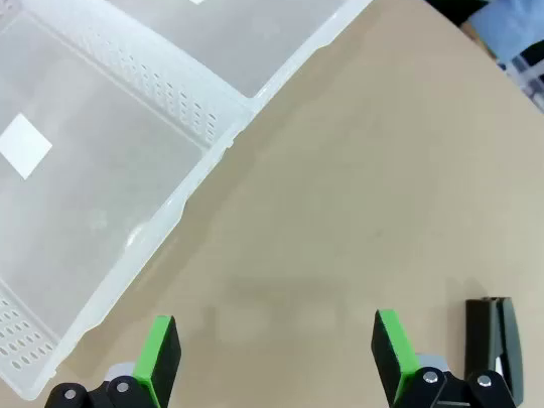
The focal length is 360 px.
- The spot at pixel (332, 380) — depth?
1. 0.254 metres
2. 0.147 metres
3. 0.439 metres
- 1.
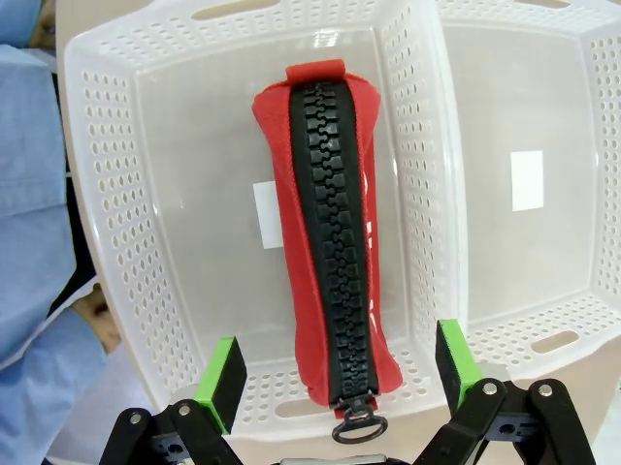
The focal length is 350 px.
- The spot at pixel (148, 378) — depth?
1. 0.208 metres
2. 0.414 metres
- 1.
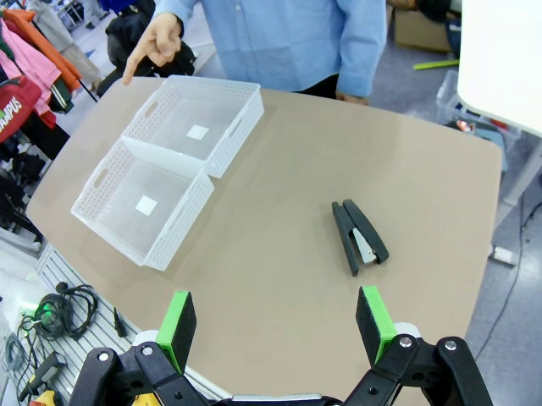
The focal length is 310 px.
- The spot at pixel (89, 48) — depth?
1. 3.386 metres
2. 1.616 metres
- 1.
